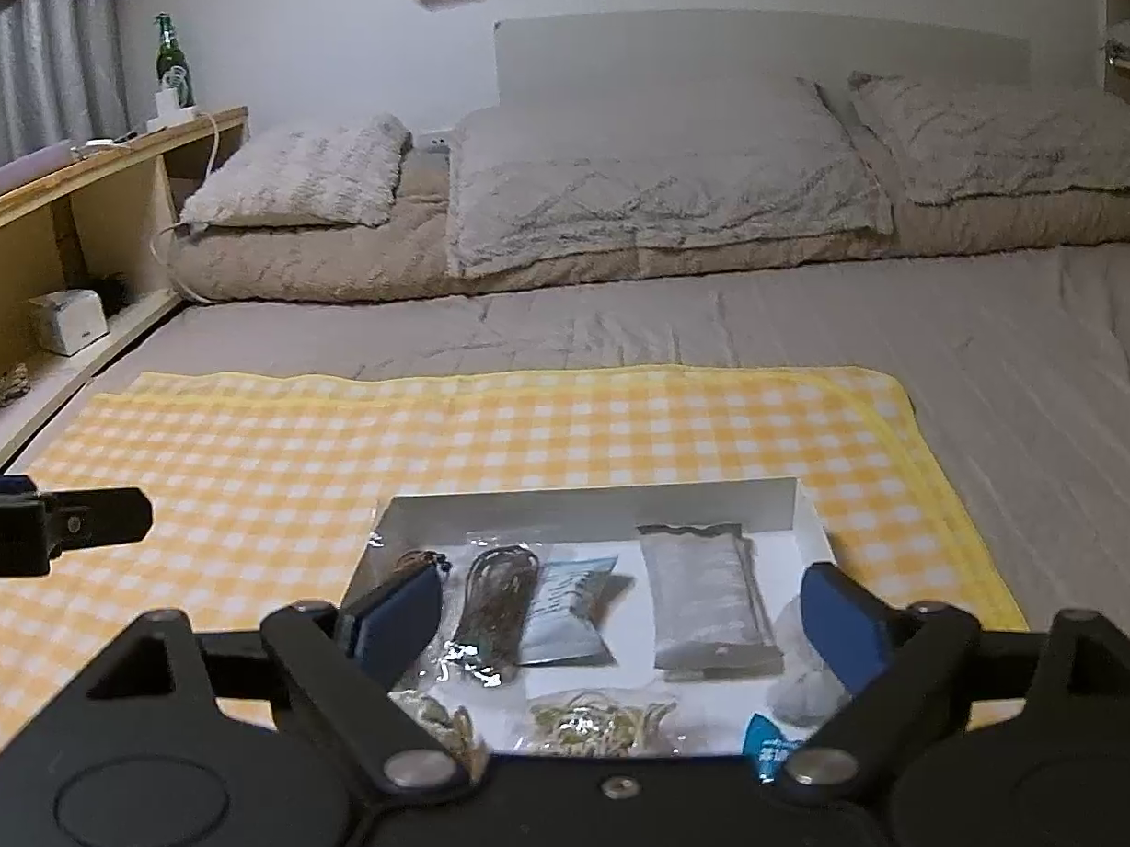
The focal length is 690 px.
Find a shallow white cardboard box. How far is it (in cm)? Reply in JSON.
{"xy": [599, 520], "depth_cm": 51.3}
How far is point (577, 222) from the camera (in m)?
1.003
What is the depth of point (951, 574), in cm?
45.7
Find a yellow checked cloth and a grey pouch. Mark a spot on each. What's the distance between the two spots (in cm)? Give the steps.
Yellow checked cloth: pixel (267, 479), depth: about 61.5 cm
Grey pouch: pixel (711, 621), depth: about 41.1 cm
Difference in the image plane: about 41.7 cm
Depth difference = 61.5 - 41.1 = 20.4 cm
Straight-line distance = sqrt(difference in the image plane^2 + depth difference^2) = sqrt(41.7^2 + 20.4^2) = 46.4 cm
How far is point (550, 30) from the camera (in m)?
1.185
